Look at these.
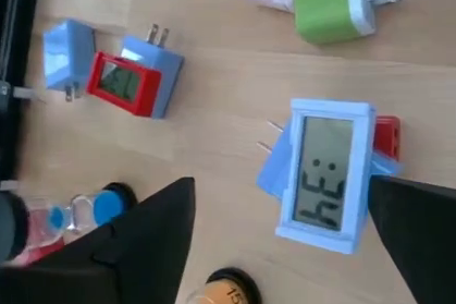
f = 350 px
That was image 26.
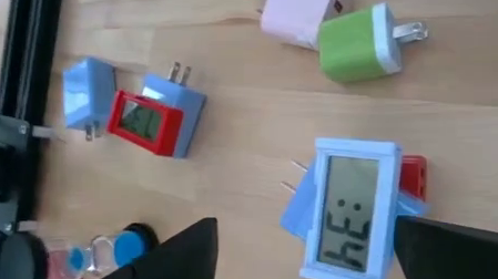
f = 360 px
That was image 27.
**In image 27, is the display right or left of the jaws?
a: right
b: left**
a: right

